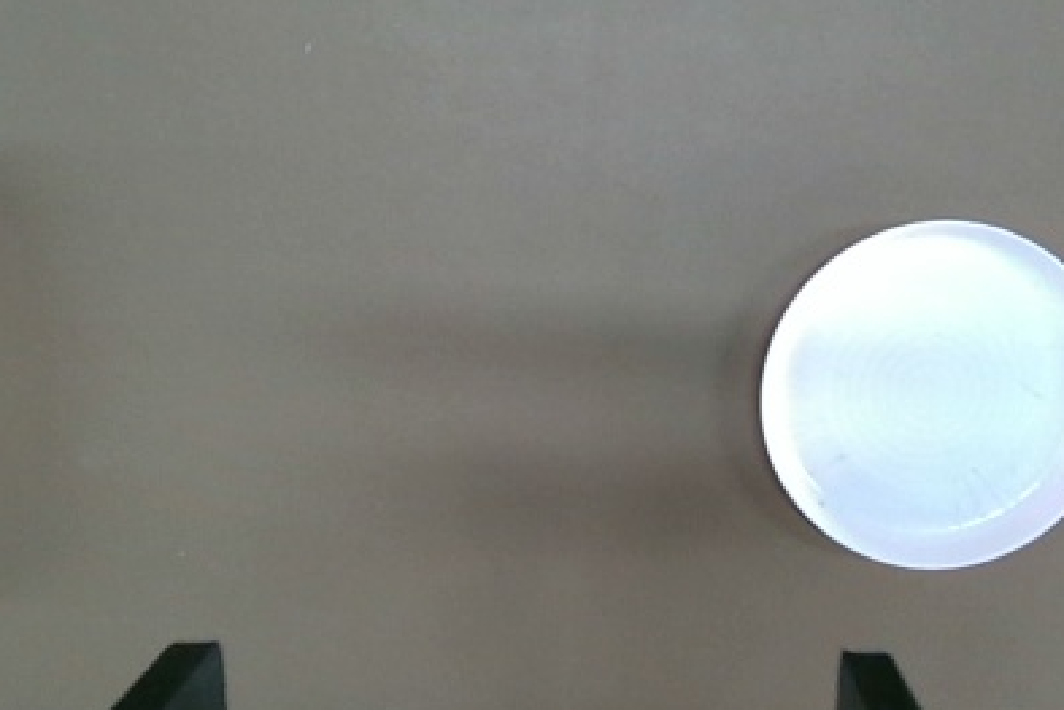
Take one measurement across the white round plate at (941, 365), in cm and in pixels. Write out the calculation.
Actual size: about 18.5 cm
Opposite edges: (939, 222), (939, 568)
Size in the image = 568 - 222 = 346 px
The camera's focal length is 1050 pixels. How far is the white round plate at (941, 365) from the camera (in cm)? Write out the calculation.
Depth = focal length * actual size / size in the image = 1050 * 18.5 / 346 = 56.1 cm
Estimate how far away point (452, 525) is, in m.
0.572
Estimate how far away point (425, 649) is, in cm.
58.2
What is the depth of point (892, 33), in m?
0.534
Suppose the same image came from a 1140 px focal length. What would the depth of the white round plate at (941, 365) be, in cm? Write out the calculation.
Depth = focal length * actual size / size in the image = 1140 * 18.5 / 346 = 61.0 cm
